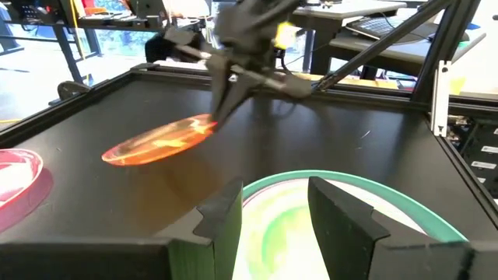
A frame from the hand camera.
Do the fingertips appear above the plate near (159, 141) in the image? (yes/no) no
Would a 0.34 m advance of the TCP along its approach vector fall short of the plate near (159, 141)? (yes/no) no
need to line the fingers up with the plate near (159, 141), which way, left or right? left
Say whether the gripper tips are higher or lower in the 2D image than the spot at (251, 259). higher
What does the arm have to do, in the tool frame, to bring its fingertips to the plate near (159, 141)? 0.106 m left; 0.033 m down; 0.148 m forward
